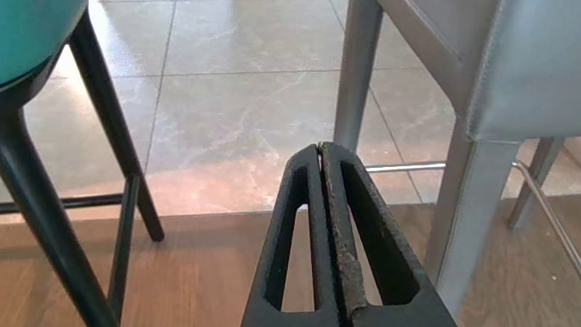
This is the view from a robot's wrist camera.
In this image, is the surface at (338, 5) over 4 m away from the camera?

nope

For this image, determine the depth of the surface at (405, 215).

about 1.08 m

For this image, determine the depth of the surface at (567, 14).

about 0.31 m

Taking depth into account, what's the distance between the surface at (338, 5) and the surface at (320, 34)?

about 0.30 m

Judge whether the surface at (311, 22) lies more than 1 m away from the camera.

yep

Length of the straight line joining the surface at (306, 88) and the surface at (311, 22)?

about 0.47 m

